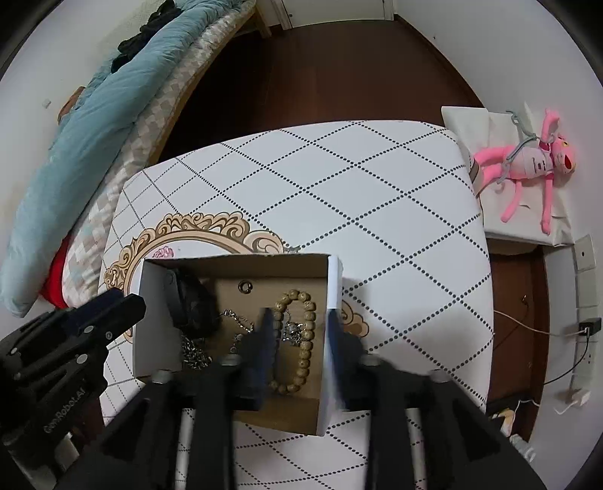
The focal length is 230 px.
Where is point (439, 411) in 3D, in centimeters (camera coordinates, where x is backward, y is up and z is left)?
(-5.1, -4.9, -4.4)

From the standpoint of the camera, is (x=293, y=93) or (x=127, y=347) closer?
(x=127, y=347)

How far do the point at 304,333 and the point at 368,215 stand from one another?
125 millimetres

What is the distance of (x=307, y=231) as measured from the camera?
228 millimetres

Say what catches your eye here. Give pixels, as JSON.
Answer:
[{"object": "pink plush toy", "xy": [528, 166]}, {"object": "bracelet", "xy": [297, 339]}]

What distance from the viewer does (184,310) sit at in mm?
185

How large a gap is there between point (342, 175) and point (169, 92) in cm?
60.8

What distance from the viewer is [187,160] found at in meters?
0.308

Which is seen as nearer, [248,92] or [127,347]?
[127,347]

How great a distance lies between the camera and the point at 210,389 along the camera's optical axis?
0.064m

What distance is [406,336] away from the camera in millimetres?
180

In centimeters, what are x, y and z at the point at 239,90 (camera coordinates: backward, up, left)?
(-104.2, 94.1, 34.3)

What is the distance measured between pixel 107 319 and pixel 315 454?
0.701 feet

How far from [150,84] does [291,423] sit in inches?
28.05

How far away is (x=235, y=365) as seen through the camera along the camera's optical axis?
7.9 cm

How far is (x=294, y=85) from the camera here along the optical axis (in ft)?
3.095

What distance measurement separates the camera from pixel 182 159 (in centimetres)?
31.3

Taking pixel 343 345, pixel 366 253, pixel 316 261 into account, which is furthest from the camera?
pixel 366 253
